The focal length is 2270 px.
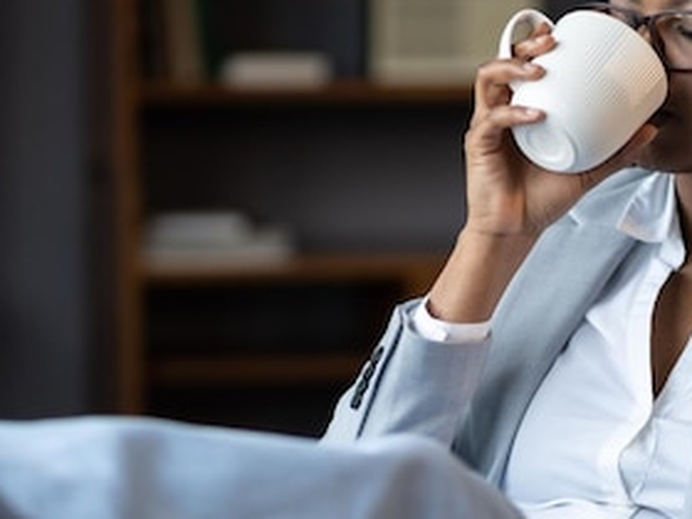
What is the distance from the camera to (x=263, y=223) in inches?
163

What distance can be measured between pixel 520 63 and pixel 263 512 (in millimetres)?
756

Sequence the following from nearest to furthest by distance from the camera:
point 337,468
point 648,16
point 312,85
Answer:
1. point 337,468
2. point 648,16
3. point 312,85

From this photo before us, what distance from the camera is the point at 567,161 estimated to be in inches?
69.9

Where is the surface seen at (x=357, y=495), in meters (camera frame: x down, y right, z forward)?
(0.12, 0.01, 1.16)

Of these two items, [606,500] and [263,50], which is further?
[263,50]

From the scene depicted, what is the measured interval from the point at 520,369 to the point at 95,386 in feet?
7.93

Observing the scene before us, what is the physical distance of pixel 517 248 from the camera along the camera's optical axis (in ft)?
5.91

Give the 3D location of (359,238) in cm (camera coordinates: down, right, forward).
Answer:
(-4, 2, 417)

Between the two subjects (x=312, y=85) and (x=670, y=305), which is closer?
(x=670, y=305)

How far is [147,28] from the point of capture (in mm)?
3855

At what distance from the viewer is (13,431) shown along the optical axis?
3.49 ft

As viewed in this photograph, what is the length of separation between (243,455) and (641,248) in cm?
82

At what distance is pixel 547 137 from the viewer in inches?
70.3

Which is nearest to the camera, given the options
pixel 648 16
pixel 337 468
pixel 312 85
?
pixel 337 468

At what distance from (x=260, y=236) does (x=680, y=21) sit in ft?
7.38

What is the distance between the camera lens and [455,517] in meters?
1.22

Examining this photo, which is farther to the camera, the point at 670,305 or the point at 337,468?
the point at 670,305

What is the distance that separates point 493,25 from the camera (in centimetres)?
396

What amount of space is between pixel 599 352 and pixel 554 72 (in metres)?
0.24

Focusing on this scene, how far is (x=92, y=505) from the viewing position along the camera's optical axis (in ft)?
3.45

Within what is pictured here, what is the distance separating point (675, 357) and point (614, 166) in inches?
6.3

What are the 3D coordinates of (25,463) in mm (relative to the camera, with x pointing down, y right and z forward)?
(94, -147, 1044)
